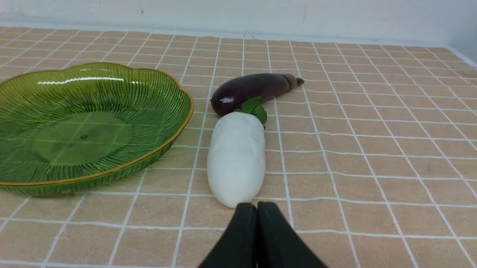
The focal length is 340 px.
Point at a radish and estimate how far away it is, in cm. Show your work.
Position in the image: (236, 156)
Edges: (208, 151), (264, 153)
Size in pixels = sqrt((264 - 208)**2 + (153 - 151)**2) = 56 px
Actual size ~ 5.4 cm
Depth = focal length * actual size / size in pixels = 340 * 5.4 / 56 = 32.8 cm
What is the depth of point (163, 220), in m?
0.30
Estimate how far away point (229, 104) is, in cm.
41.8
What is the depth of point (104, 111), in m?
0.44
